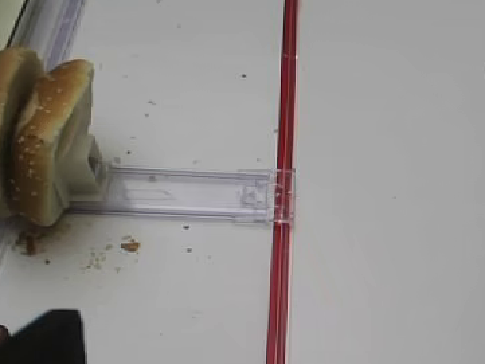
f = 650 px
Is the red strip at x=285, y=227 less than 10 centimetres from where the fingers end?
no
